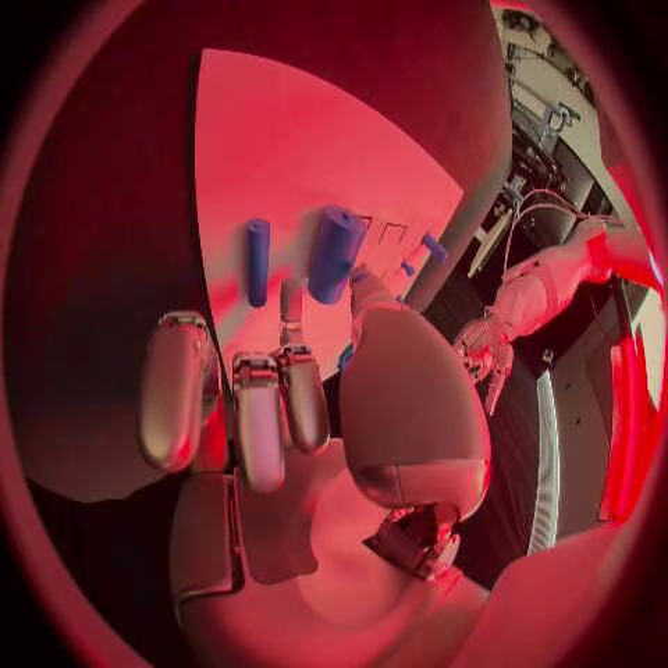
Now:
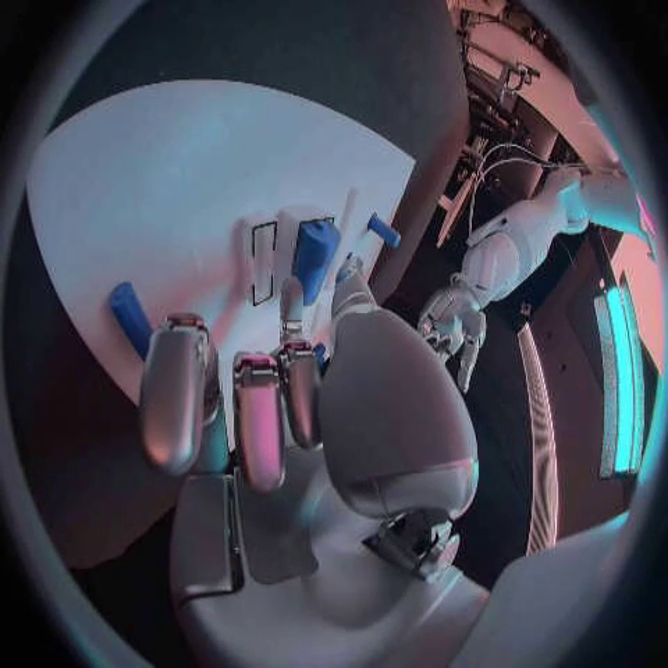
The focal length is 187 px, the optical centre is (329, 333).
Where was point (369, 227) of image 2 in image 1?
[423, 242]
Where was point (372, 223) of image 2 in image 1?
[426, 239]
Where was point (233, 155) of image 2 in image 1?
[349, 156]
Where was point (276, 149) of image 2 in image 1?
[375, 162]
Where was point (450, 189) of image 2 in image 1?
[486, 222]
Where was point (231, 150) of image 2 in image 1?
[349, 153]
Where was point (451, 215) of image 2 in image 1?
[485, 247]
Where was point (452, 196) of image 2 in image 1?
[488, 229]
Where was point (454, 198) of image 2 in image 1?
[489, 231]
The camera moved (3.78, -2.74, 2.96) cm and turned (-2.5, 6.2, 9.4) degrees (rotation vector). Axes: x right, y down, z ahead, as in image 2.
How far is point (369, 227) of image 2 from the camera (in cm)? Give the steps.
In image 1: (423, 242)
Lens distortion: too large to triangulate
Depth ≈ 22.9 cm
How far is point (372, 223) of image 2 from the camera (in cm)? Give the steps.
In image 1: (426, 239)
Lens distortion: too large to triangulate
Depth ≈ 22.0 cm
